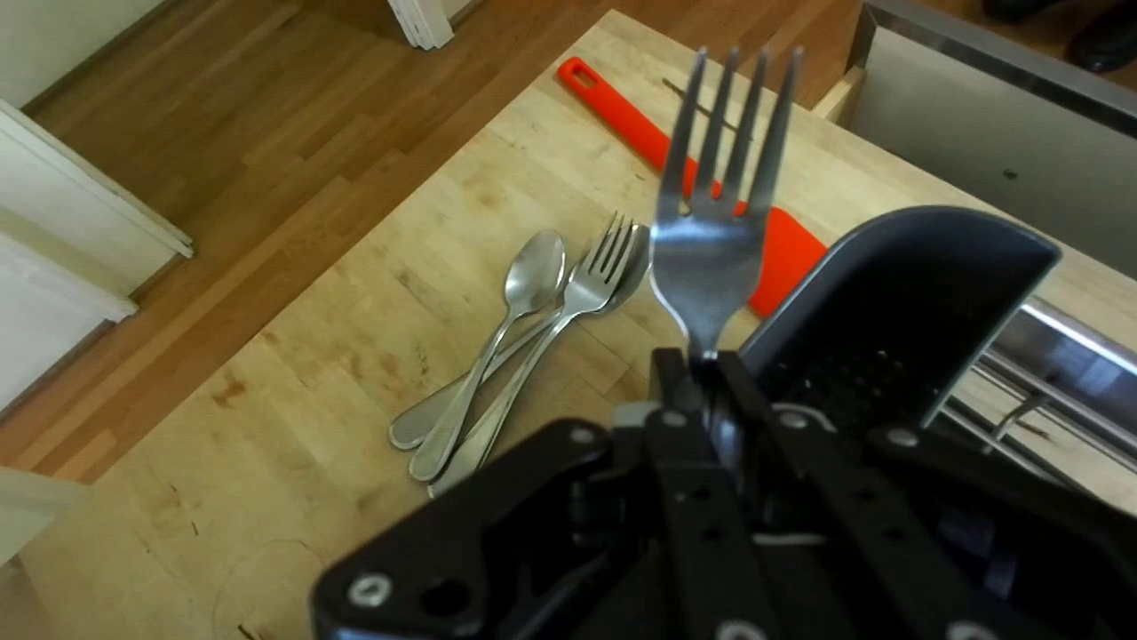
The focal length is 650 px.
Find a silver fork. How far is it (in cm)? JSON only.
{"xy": [708, 241], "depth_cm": 16.9}
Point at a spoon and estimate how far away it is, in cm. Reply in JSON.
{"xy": [535, 276], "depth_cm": 39.8}
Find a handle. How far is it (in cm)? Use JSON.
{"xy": [491, 419], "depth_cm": 37.2}
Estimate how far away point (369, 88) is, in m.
1.815
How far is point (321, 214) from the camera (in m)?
1.653
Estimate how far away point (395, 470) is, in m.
0.374
